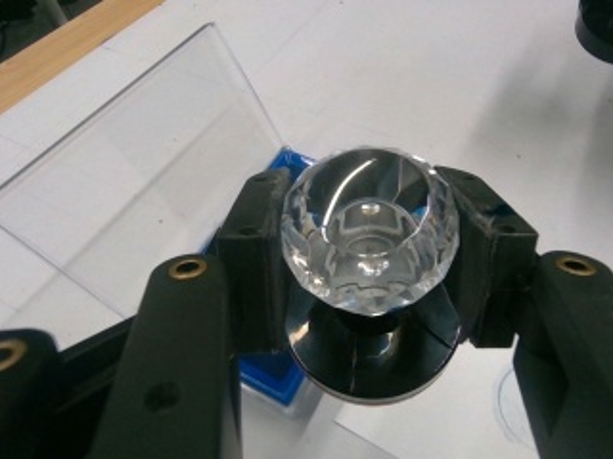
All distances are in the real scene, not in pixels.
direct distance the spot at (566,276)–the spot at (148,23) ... 435 mm
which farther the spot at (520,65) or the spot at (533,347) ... the spot at (520,65)
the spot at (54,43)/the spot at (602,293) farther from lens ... the spot at (54,43)
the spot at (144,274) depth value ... 244 mm
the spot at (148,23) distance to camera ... 402 mm
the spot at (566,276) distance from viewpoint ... 69 mm
